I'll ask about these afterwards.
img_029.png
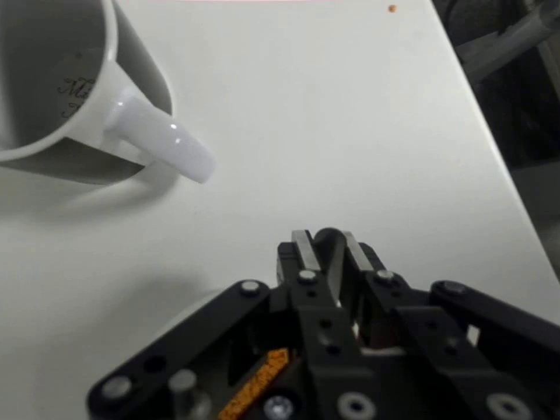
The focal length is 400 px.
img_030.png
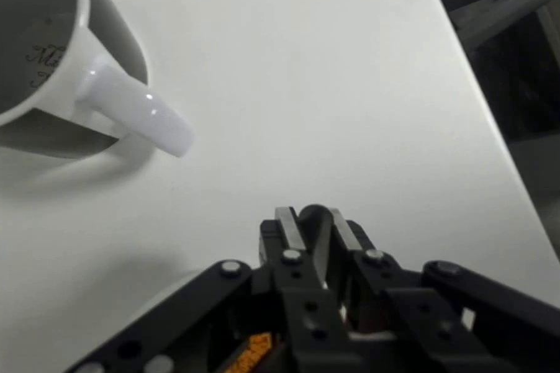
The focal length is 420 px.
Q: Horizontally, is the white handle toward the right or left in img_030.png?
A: left
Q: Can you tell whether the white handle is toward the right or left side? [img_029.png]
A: left
